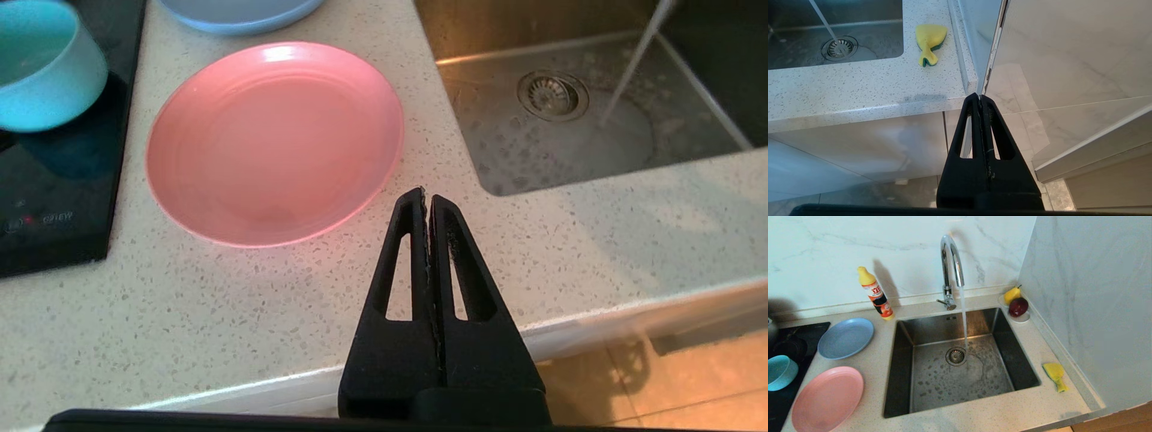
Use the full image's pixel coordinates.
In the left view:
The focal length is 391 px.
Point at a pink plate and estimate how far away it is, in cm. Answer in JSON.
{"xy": [273, 140], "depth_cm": 34.7}
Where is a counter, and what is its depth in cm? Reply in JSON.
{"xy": [240, 312], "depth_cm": 27.4}
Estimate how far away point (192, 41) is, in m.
0.399
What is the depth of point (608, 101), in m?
0.612
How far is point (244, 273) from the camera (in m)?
0.288
